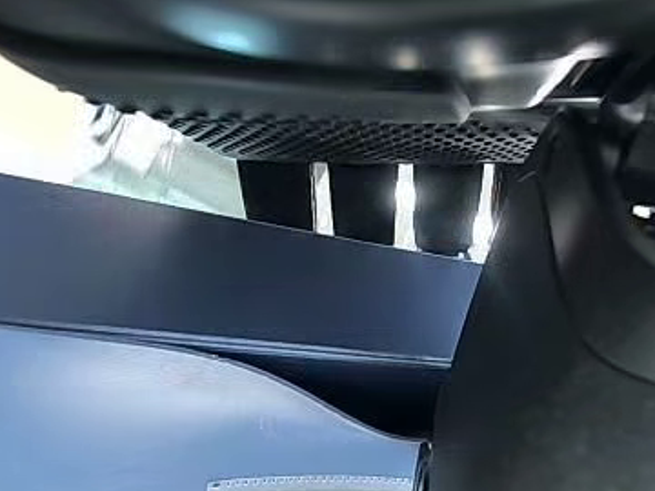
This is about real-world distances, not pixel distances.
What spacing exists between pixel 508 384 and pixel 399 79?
0.039 metres

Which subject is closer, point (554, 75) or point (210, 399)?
point (554, 75)

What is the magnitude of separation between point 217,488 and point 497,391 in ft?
0.252

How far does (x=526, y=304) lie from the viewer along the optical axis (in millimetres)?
63

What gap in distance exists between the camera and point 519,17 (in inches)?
2.04

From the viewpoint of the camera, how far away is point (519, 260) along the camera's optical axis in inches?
2.51

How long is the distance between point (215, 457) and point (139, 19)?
87 millimetres

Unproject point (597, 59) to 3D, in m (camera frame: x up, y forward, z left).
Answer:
(0.020, 0.056, -0.028)

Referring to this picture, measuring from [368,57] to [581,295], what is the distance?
34 millimetres

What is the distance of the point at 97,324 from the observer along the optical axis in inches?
4.04

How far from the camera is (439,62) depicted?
0.194 ft

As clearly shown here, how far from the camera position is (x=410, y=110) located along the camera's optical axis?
6.8 centimetres

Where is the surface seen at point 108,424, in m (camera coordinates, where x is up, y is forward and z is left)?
(-0.034, 0.114, 0.041)

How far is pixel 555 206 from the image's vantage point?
0.058 meters

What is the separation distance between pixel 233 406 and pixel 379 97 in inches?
2.66

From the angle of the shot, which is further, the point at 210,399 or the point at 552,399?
the point at 210,399

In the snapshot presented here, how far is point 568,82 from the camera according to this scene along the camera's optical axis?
0.209 ft

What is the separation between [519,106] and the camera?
69 mm

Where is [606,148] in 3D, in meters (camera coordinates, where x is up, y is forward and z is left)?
(0.010, 0.056, -0.030)

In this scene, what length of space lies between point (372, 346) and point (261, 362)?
2.0cm

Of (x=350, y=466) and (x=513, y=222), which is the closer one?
(x=513, y=222)
